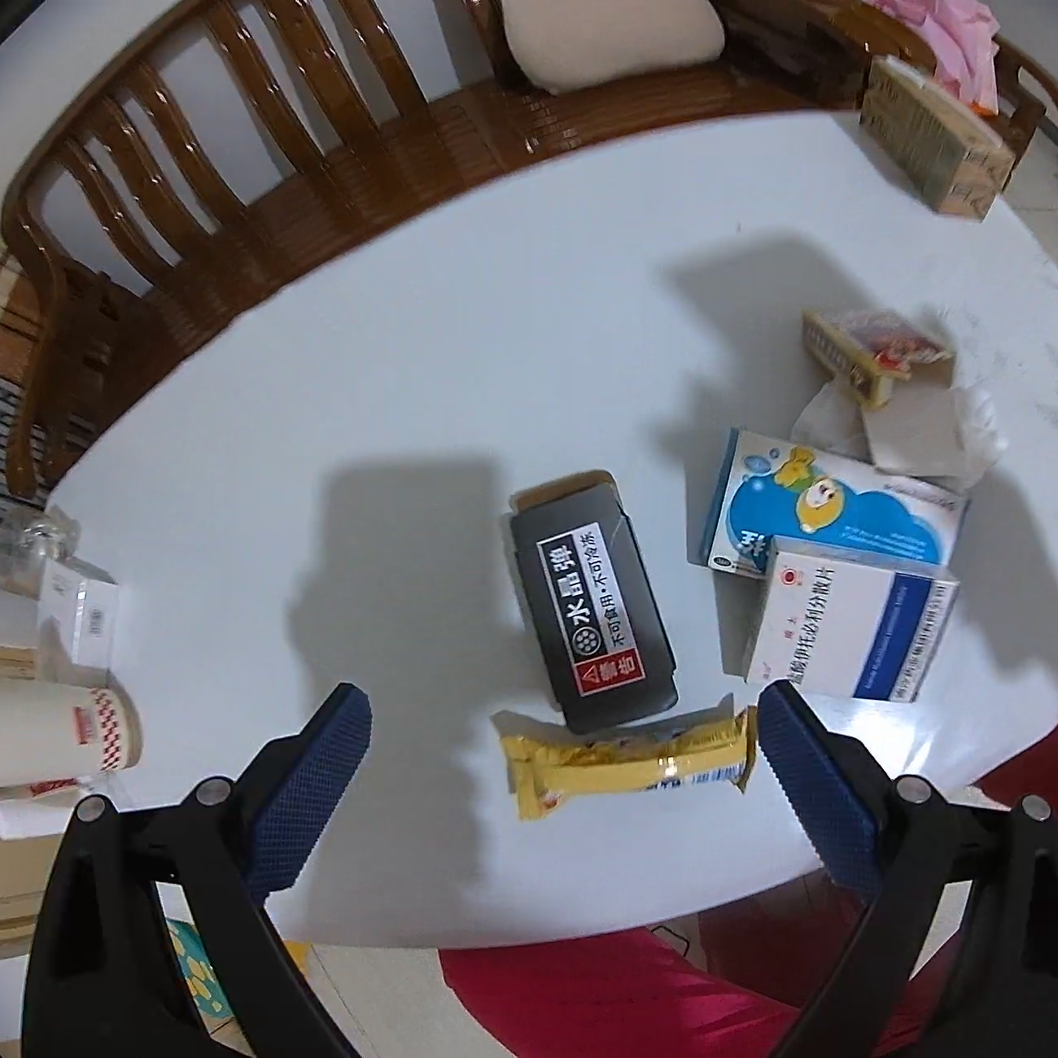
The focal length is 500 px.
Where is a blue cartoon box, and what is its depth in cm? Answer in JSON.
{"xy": [835, 508], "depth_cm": 18.0}
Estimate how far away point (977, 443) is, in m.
0.188
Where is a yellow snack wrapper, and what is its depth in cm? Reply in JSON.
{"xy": [632, 761], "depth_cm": 18.1}
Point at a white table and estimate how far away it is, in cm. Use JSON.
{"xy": [403, 391], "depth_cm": 27.3}
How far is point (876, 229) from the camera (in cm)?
23.5
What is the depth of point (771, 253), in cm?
24.6
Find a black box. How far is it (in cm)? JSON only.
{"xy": [590, 598], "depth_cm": 20.4}
